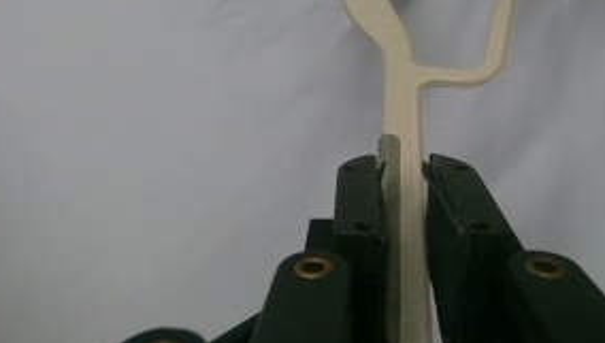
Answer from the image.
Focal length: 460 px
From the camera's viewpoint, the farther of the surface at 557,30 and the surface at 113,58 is the surface at 113,58.
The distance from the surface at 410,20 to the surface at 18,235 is 20.3 centimeters.
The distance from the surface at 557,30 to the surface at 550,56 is 1.4 centimeters.
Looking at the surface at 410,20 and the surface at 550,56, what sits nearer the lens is the surface at 550,56.
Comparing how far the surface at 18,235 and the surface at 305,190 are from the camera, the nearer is the surface at 305,190.
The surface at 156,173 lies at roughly 21.5 centimeters from the camera.
